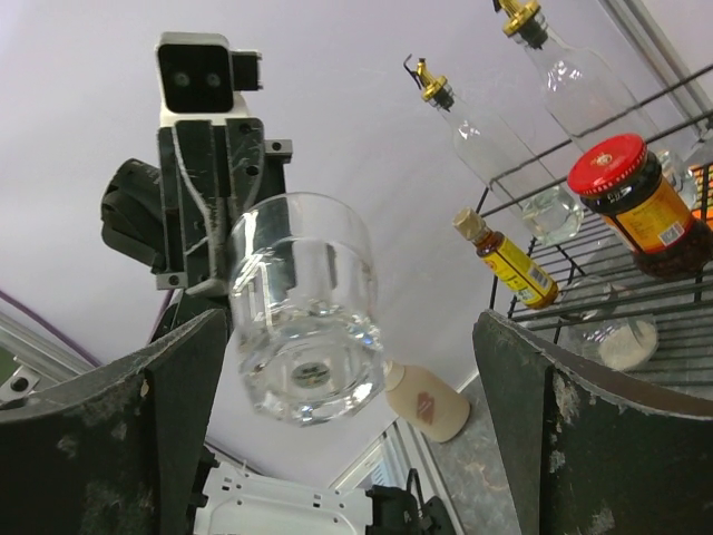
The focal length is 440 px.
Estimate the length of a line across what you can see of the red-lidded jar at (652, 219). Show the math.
Real size ≈ 14.6 cm
Edge pixels: (593, 147), (696, 273)
Size in pixels = sqrt((696 - 593)^2 + (273 - 147)^2) = 163 px
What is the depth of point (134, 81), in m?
0.617
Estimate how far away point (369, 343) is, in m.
0.144
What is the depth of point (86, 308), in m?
0.705
